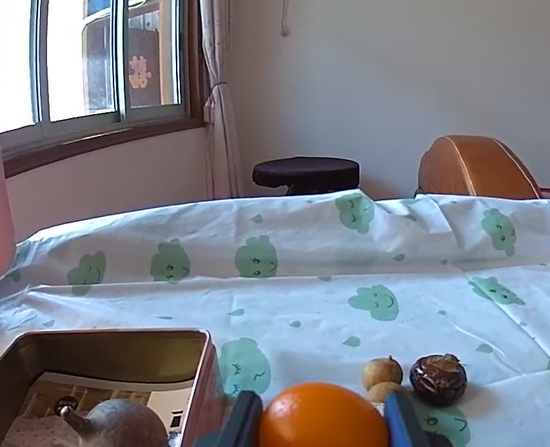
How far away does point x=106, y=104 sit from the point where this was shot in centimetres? 172
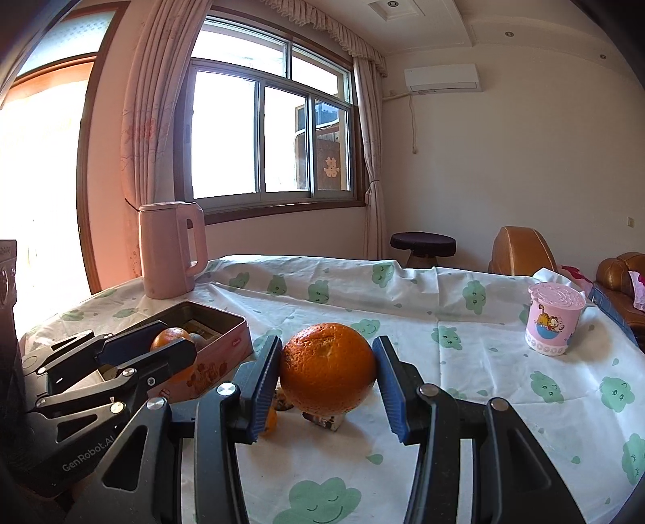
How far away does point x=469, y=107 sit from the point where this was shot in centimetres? 169
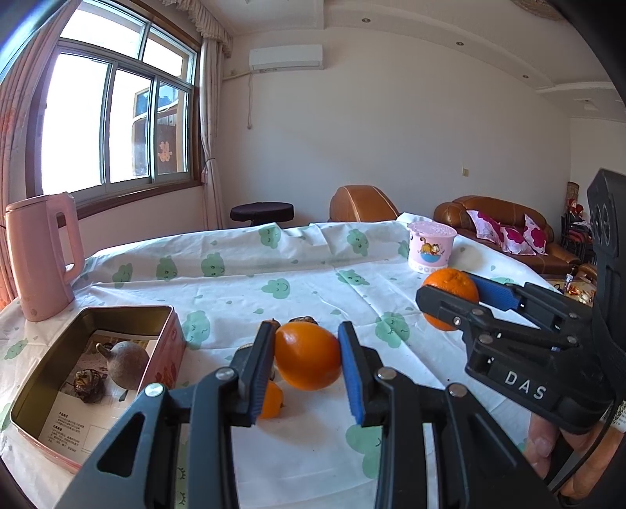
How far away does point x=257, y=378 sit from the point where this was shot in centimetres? 8
